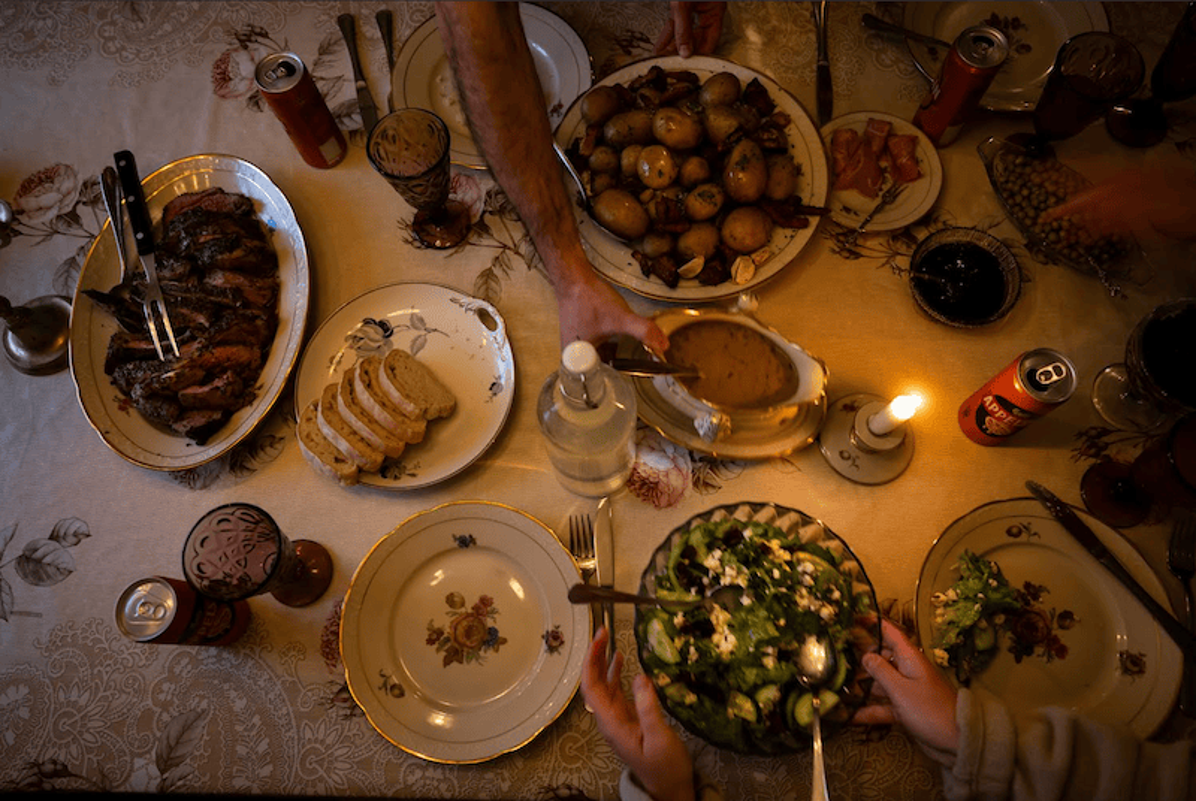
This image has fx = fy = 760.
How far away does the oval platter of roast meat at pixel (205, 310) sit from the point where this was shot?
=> Around 0.786 meters.
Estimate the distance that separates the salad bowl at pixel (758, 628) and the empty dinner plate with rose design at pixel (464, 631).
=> Around 0.276 meters.
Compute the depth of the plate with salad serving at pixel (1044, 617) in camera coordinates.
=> Around 0.680 meters.
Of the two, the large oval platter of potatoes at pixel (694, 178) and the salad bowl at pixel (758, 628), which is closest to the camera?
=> The salad bowl.
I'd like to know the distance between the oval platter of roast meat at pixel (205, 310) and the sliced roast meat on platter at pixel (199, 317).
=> Around 0.011 meters.
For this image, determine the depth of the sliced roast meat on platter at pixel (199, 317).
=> Around 0.780 meters.
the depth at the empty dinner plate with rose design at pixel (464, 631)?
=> Around 0.712 meters.
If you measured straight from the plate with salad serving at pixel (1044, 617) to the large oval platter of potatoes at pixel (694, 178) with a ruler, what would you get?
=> Around 0.526 meters.
